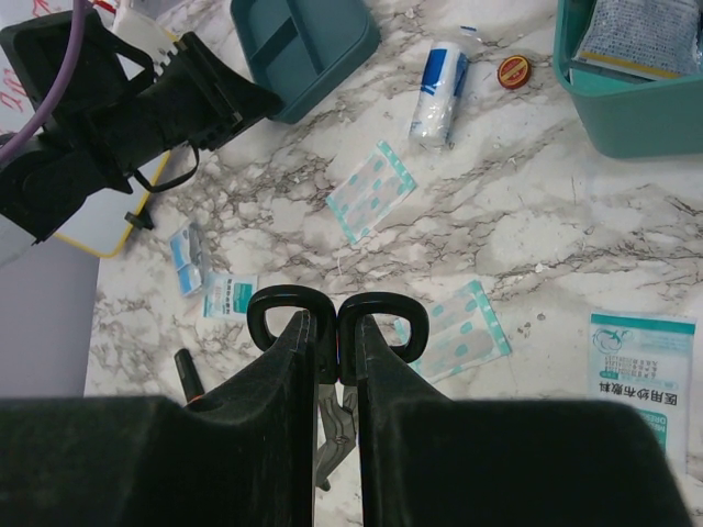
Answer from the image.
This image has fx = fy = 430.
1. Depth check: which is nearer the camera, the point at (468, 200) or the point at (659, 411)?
The point at (659, 411)
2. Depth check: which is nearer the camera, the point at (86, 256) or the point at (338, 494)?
The point at (338, 494)
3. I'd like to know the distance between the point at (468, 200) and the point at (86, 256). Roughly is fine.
71 centimetres
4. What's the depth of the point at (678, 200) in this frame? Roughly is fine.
28 centimetres
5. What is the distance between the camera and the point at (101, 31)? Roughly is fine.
33 centimetres
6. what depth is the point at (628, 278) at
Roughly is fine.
30 centimetres
